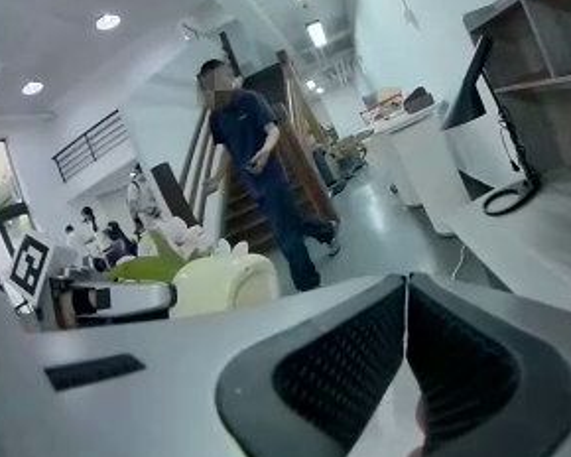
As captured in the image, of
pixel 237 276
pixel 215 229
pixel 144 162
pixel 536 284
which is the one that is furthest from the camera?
pixel 215 229

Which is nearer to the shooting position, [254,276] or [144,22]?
[254,276]

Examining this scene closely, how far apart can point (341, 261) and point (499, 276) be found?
1859 millimetres

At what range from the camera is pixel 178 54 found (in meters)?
4.098

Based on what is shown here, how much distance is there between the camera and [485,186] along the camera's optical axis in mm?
1729

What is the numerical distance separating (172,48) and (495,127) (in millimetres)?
4373

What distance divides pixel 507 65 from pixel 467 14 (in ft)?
0.705

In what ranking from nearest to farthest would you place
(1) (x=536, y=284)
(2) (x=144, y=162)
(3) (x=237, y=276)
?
(3) (x=237, y=276) → (1) (x=536, y=284) → (2) (x=144, y=162)

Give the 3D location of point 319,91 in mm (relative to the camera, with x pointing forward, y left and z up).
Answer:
(4089, -404, 1955)

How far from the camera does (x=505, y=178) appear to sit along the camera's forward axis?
135.3 cm

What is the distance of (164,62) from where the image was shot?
12.573 ft

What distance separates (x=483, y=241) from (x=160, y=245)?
2.372 feet

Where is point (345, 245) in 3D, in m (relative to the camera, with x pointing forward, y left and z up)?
(2.598, -0.495, -0.152)

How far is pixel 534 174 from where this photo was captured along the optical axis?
694 millimetres

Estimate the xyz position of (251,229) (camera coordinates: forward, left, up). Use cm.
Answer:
(372.2, 39.6, -1.4)

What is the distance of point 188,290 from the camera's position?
0.309m

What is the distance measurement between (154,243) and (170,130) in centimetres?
383.8

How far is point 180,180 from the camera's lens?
3.676 metres

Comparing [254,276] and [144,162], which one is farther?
[144,162]

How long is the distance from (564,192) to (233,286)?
2.816ft

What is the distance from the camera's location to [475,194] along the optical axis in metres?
1.808

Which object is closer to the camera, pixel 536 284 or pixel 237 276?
pixel 237 276

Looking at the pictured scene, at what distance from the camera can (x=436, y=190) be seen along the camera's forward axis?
161.8cm
